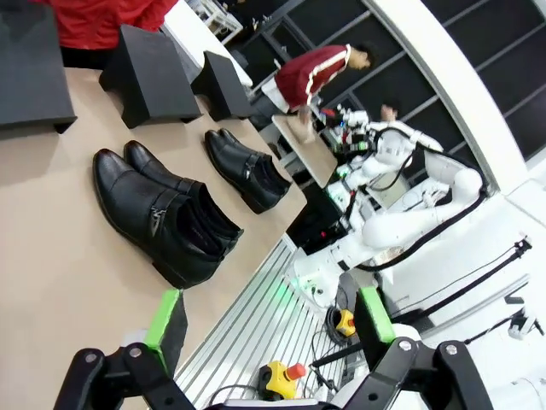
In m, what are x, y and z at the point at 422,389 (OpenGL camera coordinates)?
(0.057, -0.068, -0.093)

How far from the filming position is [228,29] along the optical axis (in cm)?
371.8

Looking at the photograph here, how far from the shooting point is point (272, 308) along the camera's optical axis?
0.882 m

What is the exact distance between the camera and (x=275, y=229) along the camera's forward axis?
2.843ft

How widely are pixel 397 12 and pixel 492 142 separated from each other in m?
2.264

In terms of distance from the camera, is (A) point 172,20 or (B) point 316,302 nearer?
(B) point 316,302

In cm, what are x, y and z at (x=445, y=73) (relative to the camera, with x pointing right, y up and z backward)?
(237.6, 186.2, -350.2)

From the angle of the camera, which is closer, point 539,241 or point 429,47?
point 539,241

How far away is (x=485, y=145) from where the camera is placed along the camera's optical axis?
11.853ft

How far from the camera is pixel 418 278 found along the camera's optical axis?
360.5cm

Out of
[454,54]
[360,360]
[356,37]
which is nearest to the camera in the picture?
[360,360]

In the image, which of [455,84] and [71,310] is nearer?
[71,310]

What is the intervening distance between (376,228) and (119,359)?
93.3cm

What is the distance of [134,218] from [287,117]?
6.517 ft

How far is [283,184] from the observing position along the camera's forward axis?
0.843m

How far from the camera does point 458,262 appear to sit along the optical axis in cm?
325.9

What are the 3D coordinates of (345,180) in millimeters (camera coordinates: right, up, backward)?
(514, 206, -2151)

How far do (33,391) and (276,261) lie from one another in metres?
0.887

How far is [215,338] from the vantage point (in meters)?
0.649

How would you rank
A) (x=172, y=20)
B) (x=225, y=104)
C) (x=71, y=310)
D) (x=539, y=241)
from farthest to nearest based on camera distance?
(x=539, y=241)
(x=172, y=20)
(x=225, y=104)
(x=71, y=310)

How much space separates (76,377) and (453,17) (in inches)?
191.04

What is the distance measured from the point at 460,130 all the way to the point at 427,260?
194.5cm

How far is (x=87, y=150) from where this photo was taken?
1.498 ft
